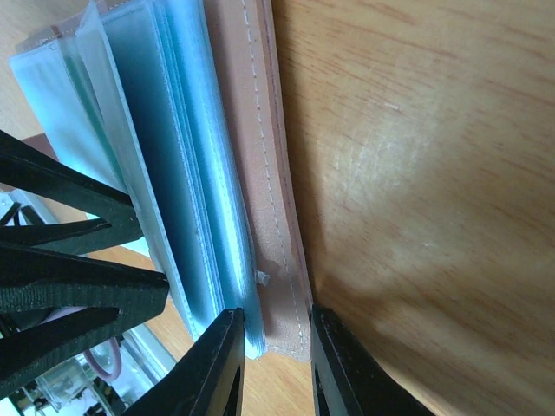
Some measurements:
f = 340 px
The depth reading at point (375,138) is 6.0 cm.
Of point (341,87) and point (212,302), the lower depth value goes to point (341,87).
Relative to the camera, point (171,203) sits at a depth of 10.0 cm.
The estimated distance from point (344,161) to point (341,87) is 1.4 cm.
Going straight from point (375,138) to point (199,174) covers 4.5 cm.
